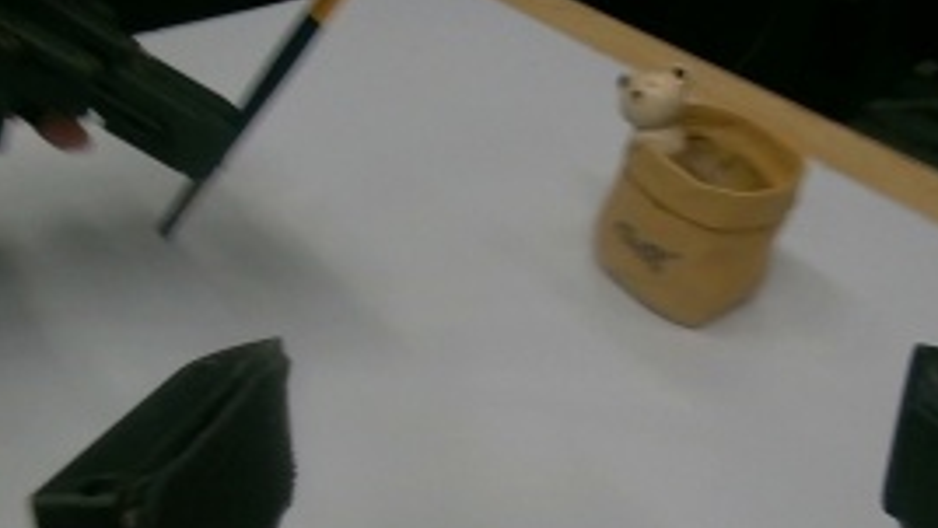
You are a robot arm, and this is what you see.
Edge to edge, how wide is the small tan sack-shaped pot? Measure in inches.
2.9 inches
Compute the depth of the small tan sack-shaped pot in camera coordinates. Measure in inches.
12.4 inches
